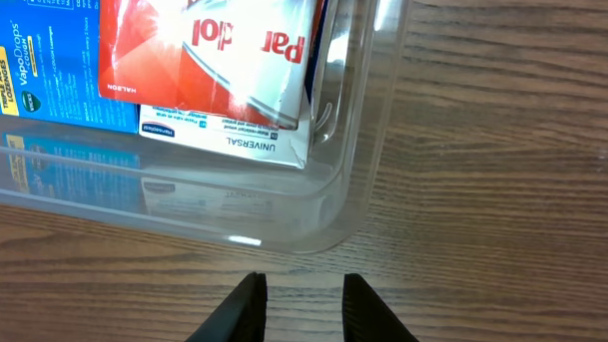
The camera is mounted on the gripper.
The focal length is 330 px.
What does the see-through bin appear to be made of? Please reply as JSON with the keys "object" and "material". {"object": "see-through bin", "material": "clear plastic"}
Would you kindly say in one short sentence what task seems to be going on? A gripper seems to be picking or placing packaged goods at a clear bin.
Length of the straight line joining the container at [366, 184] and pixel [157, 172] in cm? 13.2
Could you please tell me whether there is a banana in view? No, there isn't.
